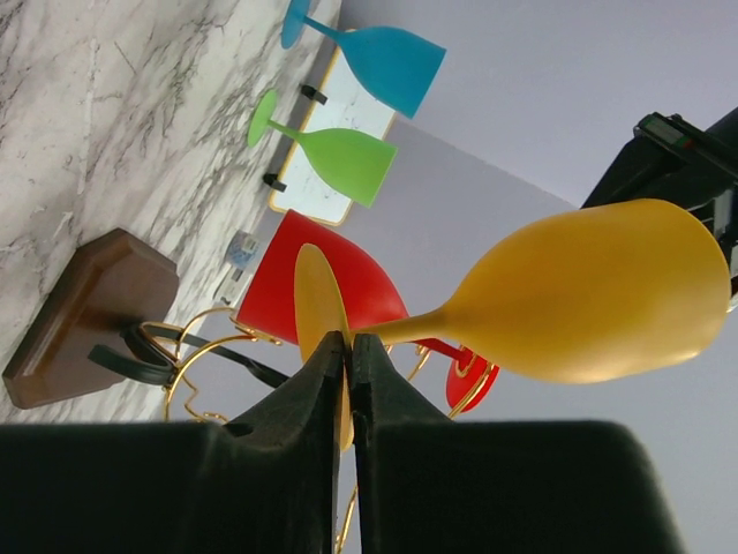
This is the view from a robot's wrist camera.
1. What's the range from the camera to the spot at pixel <460, 292>? Give it in centimetres.
about 18.7 cm
2. Estimate, in the real 3D scene, the distance from the spot at pixel <368, 337> to the spot at pixel <59, 440>. Give it in centimetres.
about 10.1 cm
3. Looking at this photo, what's the depth of the spot at pixel <368, 337>? Give it in centimetres.
about 13.1 cm
4. Report the depth value at the spot at pixel <331, 293>. Give it in centimetres.
about 15.6 cm
5. Estimate the distance between the camera and the spot at pixel <684, 88>. Give it in centimetres.
about 61.7 cm
